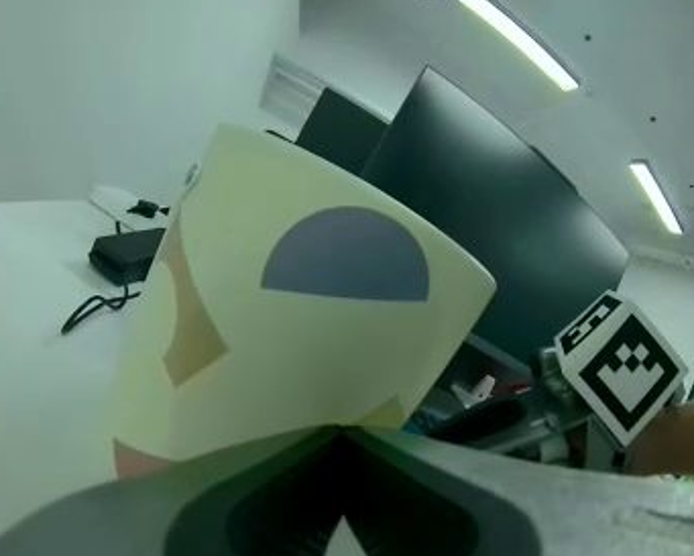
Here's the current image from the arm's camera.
Can you measure the surface at 381,298 to the surface at 157,49 in m? No need to be exact. Format: JSON

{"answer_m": 1.69}

What's the 3D distance the surface at 560,402 to the surface at 511,119 in m? No need to be exact. Format: JSON

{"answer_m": 3.93}

how far is it the surface at 308,49 to the surface at 290,416
Answer in m. No need to be exact. Format: JSON

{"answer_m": 3.61}

